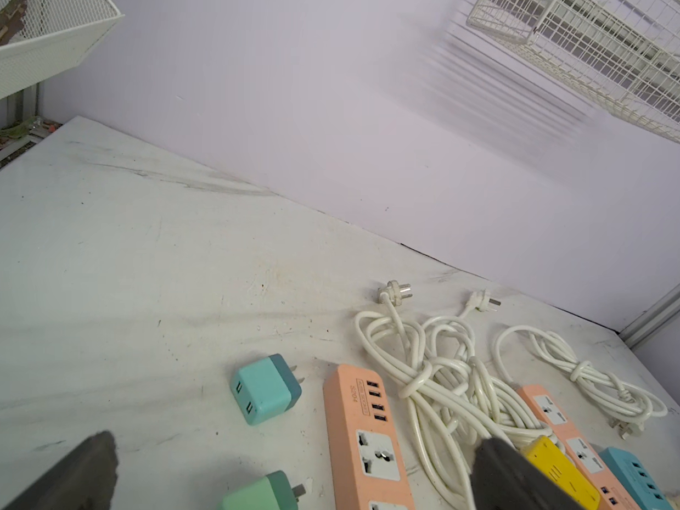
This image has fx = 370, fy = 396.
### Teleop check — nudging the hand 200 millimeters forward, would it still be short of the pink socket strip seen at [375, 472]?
No.

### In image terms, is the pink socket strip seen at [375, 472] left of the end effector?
No.

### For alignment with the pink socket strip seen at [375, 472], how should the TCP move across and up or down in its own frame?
Right: 57 millimeters, then down: 181 millimeters.

